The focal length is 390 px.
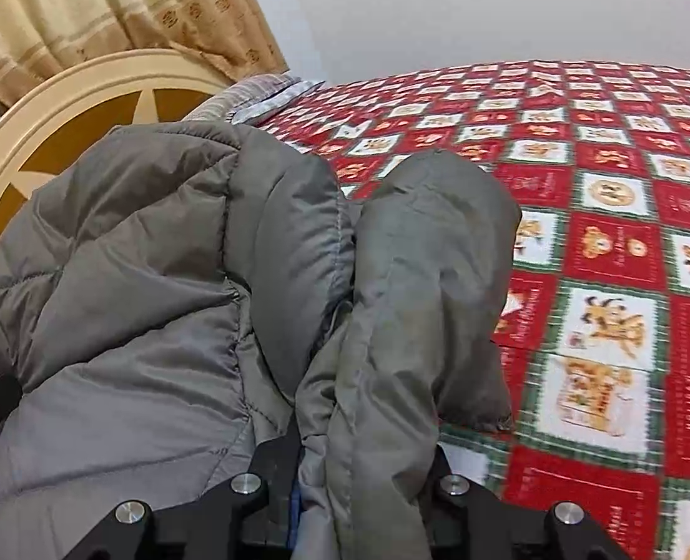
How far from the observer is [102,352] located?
5.01 inches

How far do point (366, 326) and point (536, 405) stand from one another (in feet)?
0.54

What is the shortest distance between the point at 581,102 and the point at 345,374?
2.459 ft

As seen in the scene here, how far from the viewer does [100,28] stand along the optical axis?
101.2 centimetres

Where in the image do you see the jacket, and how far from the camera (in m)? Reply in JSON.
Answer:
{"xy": [142, 281], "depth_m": 0.134}

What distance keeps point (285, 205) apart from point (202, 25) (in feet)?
6.02

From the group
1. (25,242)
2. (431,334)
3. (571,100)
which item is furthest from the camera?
(571,100)

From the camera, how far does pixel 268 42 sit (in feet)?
5.44

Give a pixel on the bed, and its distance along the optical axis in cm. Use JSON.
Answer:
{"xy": [654, 268], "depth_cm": 24.0}

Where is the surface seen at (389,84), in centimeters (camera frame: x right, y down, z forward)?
(14.2, -63.0, 111.5)

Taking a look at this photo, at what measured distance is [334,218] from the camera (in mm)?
114

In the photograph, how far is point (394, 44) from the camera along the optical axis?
6.358 ft

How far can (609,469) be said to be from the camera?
15.0 centimetres

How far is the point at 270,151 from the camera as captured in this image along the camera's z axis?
150 mm

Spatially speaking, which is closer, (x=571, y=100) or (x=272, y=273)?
(x=272, y=273)

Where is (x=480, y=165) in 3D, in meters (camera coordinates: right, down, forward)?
(0.167, -0.145, 0.443)

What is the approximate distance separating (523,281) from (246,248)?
0.752ft

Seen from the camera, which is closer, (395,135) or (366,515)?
(366,515)

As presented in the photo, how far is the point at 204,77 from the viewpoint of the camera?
1439 mm
